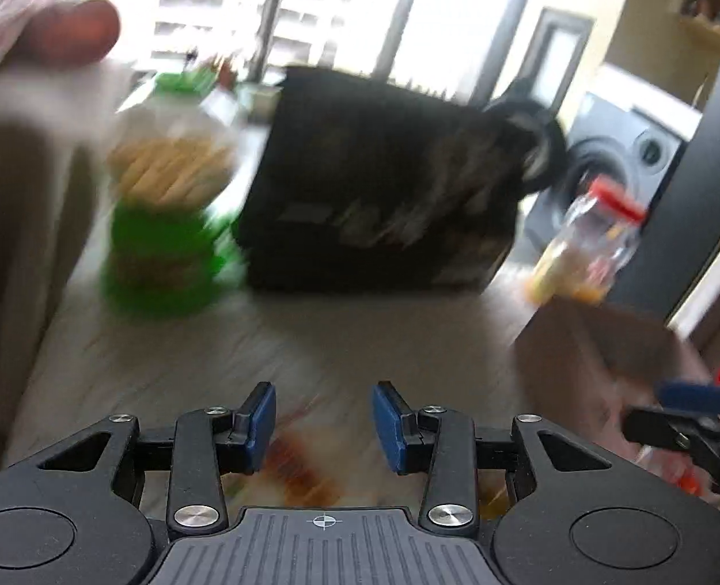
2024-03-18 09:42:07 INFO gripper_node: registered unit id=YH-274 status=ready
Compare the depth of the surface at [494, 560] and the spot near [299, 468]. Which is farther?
The spot near [299, 468]
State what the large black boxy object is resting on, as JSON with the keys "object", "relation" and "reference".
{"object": "large black boxy object", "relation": "on", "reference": "light-coloured tabletop"}
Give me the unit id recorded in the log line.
YH-274
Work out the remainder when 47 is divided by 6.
The remainder is 5.
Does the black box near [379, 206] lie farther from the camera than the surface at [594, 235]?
No
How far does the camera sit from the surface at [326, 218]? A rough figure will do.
About 11 inches
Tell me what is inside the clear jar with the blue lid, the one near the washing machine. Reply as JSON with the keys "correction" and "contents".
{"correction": "The lid of that jar is red, not blue.", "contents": "something yellowish, too blurry to identify"}
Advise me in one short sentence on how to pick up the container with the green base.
Grip it firmly around the green base and keep it upright so the contents don't spill.
